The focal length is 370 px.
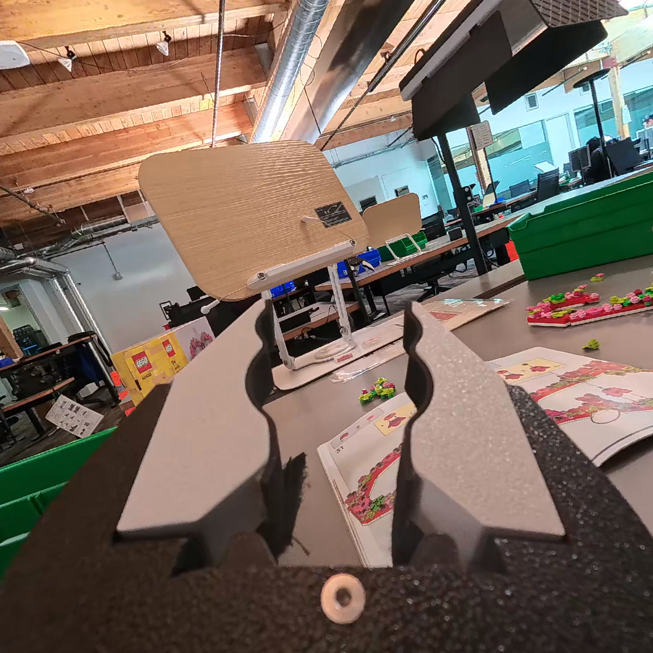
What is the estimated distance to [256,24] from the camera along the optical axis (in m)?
4.103

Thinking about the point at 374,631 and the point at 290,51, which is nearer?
the point at 374,631

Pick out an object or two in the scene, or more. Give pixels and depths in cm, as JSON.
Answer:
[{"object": "booklet", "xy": [605, 406], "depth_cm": 23.8}]

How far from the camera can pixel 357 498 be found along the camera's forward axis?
24.5 centimetres

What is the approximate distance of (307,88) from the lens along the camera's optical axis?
4522 mm

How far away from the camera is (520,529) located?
5.9 centimetres

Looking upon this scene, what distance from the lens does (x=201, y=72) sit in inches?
168.06

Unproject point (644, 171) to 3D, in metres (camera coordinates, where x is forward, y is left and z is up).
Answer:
(2.390, -2.082, 0.993)

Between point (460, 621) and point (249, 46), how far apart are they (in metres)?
5.520

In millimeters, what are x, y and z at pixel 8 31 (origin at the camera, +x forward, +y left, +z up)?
(2762, 2191, 2030)

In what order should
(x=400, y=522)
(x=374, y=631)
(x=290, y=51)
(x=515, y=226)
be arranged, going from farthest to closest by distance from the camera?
1. (x=290, y=51)
2. (x=515, y=226)
3. (x=400, y=522)
4. (x=374, y=631)

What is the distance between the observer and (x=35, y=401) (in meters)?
3.681

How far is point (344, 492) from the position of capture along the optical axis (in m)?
0.260

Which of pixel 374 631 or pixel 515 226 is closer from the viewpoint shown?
pixel 374 631

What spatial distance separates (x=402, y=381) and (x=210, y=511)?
1.235 feet

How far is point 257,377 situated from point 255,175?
1.914 feet

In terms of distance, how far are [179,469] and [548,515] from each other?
67 mm

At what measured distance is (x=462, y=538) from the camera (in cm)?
6.3
